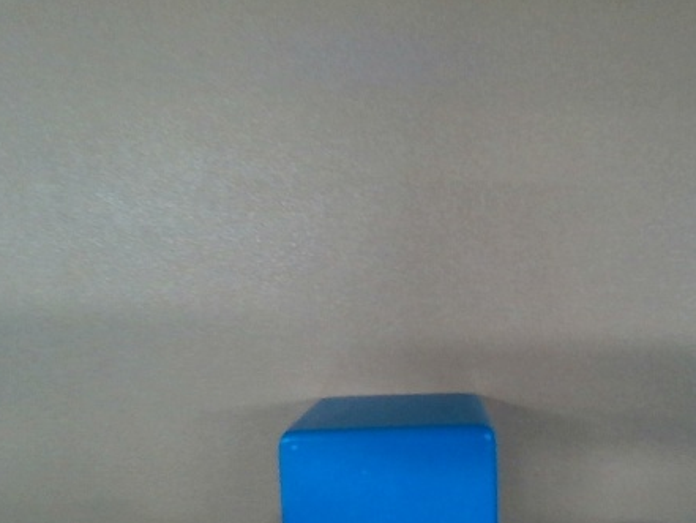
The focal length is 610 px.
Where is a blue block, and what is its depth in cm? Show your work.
Position in the image: (387, 477)
Opposite edges: (283, 517), (496, 510)
Apparent size = √((496 - 283)² + (517 - 510)²) = 213 px
True size ≈ 4.8 cm
Distance from the camera = focal length · true size / apparent size = 610 · 4.8 / 213 = 13.7 cm
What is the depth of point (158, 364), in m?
0.186
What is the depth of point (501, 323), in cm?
18.1
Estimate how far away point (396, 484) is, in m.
0.138
